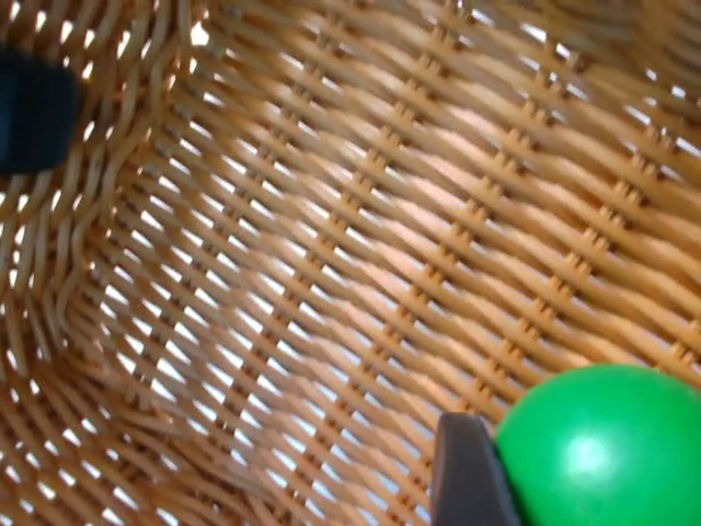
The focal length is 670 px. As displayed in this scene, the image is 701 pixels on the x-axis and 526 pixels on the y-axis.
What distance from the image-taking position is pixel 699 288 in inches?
5.52

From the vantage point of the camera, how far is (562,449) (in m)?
0.107

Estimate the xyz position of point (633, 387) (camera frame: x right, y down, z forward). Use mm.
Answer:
(47, 17, 111)

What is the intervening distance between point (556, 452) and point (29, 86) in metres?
0.121

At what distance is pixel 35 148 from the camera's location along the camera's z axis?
145 millimetres

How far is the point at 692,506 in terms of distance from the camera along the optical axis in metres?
0.098

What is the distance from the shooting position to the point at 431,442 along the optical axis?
0.166 metres

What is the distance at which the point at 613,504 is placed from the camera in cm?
10.0

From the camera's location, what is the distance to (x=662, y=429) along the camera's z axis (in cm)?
10.4

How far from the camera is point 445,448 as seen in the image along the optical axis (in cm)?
10.3

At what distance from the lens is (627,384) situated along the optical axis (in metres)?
0.112

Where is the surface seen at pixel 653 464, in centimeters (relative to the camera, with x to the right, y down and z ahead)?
(4.6, 2.7, 10.1)

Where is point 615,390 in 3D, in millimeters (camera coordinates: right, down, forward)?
(44, 18, 111)
